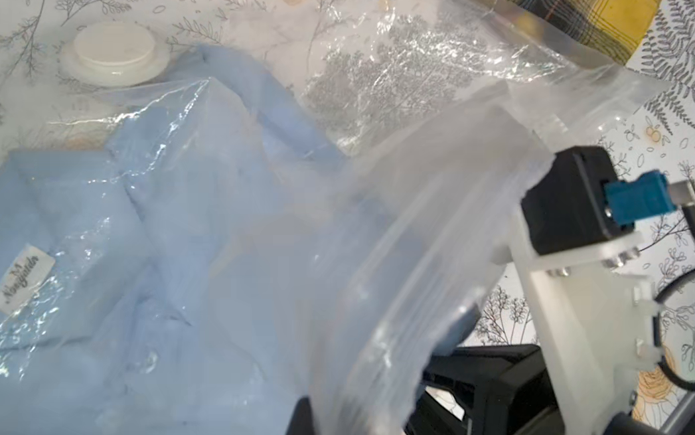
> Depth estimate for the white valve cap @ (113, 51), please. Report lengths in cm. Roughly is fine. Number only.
25
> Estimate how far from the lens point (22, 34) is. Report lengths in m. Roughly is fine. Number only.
0.24
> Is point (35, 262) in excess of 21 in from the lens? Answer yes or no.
No
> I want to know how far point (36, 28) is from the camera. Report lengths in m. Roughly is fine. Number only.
0.25
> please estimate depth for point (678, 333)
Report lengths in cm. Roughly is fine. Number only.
35
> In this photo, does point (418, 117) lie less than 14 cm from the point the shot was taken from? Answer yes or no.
No
